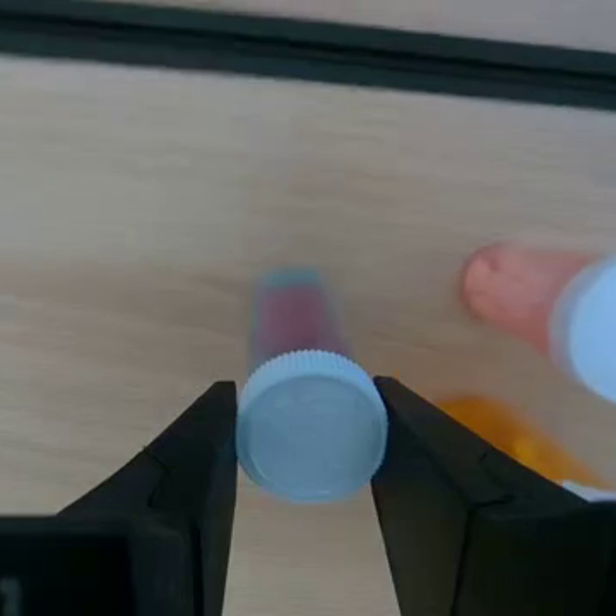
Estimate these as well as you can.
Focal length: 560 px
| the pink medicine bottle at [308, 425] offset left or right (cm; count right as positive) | +0.2 |
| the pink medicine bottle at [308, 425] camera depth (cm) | 8.6 |
